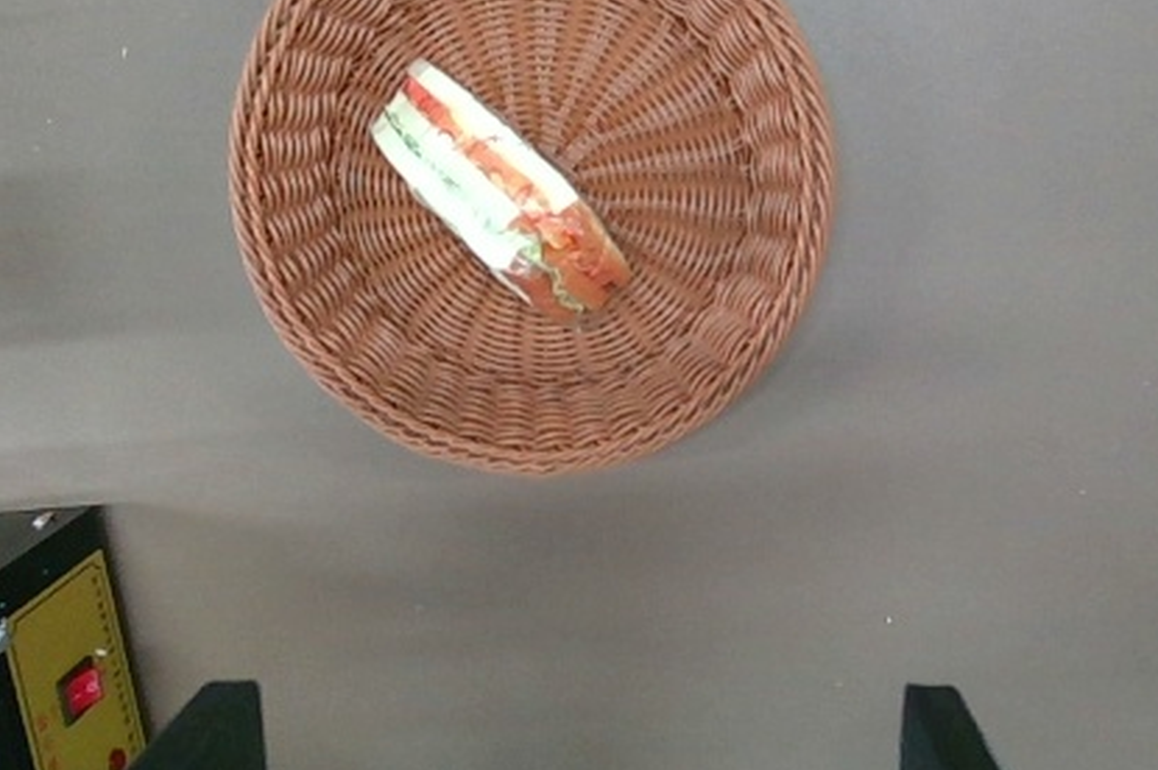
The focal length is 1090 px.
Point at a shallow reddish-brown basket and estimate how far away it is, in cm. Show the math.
Position in the image: (327, 344)
Endpoints: (230, 170), (832, 170)
Apparent size = 832 - 230 = 602 px
Physical size ≈ 29.2 cm
Depth = focal length * physical size / apparent size = 1090 * 29.2 / 602 = 52.9 cm
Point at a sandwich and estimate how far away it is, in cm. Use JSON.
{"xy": [503, 193], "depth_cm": 46.4}
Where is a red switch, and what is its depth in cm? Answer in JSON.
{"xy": [82, 693], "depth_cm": 57.7}
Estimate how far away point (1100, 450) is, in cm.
60.8
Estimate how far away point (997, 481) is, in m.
0.613
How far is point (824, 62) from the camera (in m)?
0.563
